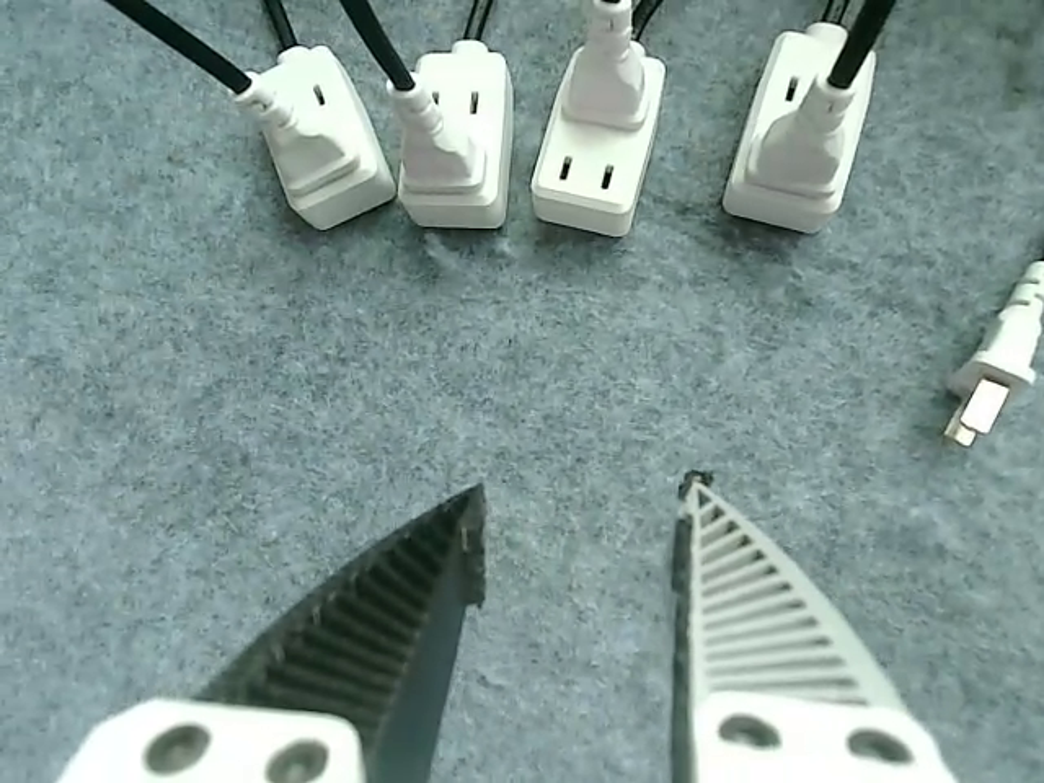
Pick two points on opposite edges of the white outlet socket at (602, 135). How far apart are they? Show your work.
Real size: about 2.9 cm
Edges: (549, 121), (650, 148)
Apparent size = sqrt((650 - 549)^2 + (148 - 121)^2) = 105 px
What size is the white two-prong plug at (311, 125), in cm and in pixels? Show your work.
Real size: about 5.1 cm
Edges: (279, 61), (356, 214)
Apparent size = sqrt((356 - 279)^2 + (214 - 61)^2) = 171 px
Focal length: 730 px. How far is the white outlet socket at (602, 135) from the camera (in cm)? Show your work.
Distance from the camera = focal length * real size / apparent size = 730 * 2.9 / 105 = 20.2 cm
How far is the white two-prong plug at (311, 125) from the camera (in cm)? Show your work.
Distance from the camera = focal length * real size / apparent size = 730 * 5.1 / 171 = 21.8 cm
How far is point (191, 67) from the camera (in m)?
0.252
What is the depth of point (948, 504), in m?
0.199
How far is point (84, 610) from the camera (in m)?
0.233
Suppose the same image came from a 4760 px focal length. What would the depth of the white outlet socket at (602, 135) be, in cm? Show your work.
Distance from the camera = focal length * real size / apparent size = 4760 * 2.9 / 105 = 131.5 cm
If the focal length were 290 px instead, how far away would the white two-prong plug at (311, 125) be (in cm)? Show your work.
Distance from the camera = focal length * real size / apparent size = 290 * 5.1 / 171 = 8.6 cm
